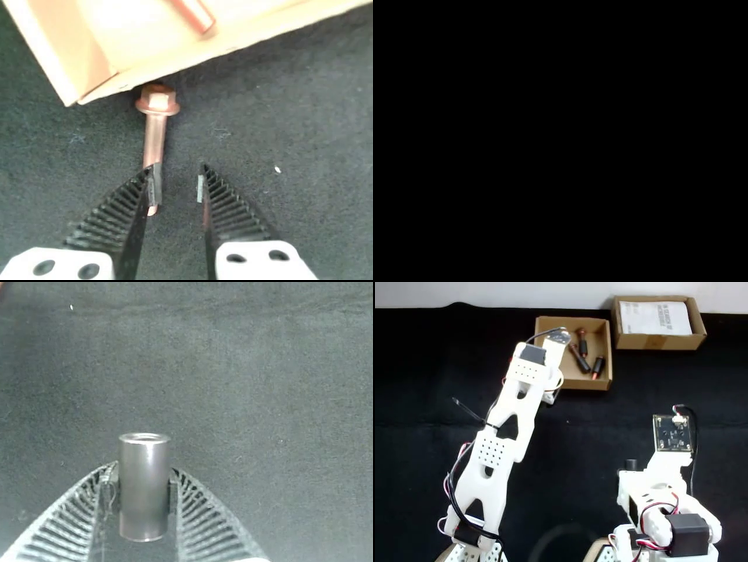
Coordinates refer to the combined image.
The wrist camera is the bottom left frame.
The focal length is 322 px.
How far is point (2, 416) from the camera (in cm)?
27.7
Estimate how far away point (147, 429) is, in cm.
26.3
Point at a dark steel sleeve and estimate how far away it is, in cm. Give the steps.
Position in the image: (144, 485)
Endpoints: (120, 487), (169, 487)
Size in the image = 169 - 120 = 49 px
Real size ~ 1.8 cm
Depth = focal length * real size / size in the image = 322 * 1.8 / 49 = 11.8 cm
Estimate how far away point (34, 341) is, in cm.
28.2
